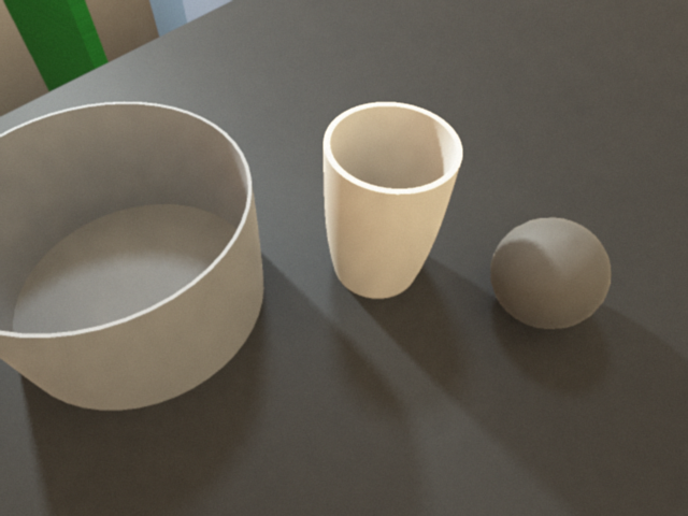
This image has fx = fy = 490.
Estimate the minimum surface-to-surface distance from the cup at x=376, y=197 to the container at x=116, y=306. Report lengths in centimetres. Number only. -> 3.3
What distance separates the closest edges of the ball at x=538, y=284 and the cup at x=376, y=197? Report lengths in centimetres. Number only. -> 3.2
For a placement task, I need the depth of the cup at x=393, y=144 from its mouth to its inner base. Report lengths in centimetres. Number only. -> 8.2
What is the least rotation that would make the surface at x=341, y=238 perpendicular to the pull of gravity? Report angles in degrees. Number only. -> 87
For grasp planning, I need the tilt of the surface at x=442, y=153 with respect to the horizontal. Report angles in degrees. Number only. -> 90
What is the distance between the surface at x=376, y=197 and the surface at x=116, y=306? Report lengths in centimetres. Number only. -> 15.4
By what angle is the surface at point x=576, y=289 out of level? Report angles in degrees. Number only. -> 50
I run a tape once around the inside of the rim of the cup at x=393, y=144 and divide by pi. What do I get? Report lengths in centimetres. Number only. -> 5.6
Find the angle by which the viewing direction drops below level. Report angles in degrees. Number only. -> 53
